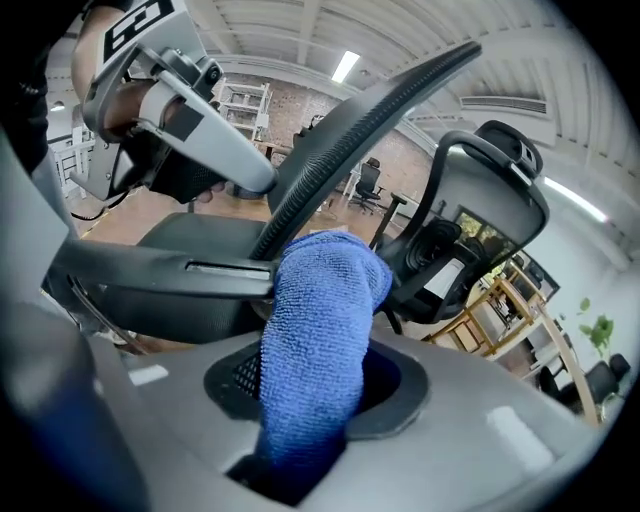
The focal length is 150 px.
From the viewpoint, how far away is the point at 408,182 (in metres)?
4.274

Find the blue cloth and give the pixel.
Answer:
[320,319]

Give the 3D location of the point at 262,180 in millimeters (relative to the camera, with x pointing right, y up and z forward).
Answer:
(-36, 48, 93)

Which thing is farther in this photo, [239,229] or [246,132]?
[246,132]

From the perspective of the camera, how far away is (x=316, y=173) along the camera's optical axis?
10.5 cm

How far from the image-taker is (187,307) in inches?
9.66

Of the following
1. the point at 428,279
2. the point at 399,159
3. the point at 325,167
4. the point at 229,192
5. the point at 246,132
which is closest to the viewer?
the point at 325,167

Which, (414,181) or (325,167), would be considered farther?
(414,181)

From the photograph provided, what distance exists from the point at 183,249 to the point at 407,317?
88.8cm

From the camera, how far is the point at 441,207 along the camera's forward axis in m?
0.423

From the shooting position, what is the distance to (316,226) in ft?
6.130

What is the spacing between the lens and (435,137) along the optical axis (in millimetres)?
2967

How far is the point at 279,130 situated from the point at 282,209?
4.270 meters

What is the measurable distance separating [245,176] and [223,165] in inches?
0.61

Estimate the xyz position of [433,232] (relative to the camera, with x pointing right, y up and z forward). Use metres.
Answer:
(0.446, 0.073, 0.488)

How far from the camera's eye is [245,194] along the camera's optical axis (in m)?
1.987

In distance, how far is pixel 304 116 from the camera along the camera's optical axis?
9.680ft

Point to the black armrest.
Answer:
(159, 273)

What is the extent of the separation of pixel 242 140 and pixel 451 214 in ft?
2.145
